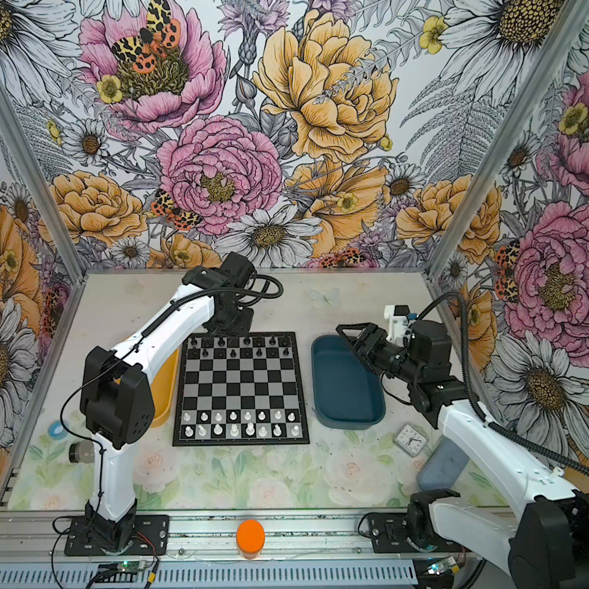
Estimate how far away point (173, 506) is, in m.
0.791
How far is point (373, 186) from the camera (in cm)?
103.6
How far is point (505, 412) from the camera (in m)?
0.957
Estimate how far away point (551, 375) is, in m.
0.813
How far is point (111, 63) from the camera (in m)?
0.812
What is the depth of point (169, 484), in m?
0.820
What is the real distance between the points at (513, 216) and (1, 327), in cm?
126.8
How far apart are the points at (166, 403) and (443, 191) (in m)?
0.947
